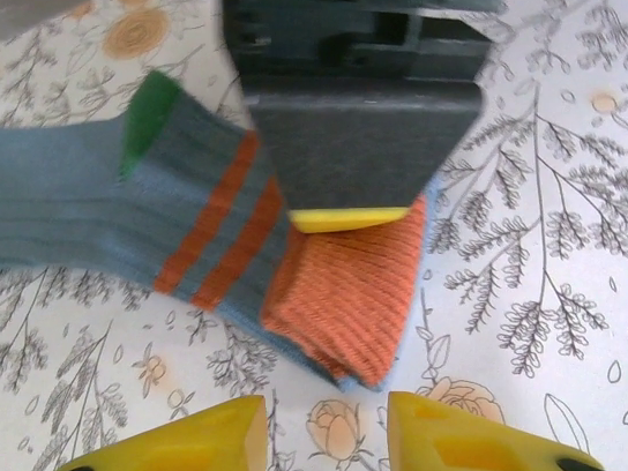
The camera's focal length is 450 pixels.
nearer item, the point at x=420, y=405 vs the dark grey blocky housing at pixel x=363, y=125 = the point at x=420, y=405
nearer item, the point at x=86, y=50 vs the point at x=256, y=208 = the point at x=256, y=208
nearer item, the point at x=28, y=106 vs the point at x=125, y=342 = the point at x=125, y=342
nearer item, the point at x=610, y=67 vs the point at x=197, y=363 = the point at x=197, y=363
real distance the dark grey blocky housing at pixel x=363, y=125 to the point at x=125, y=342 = 12.6 cm
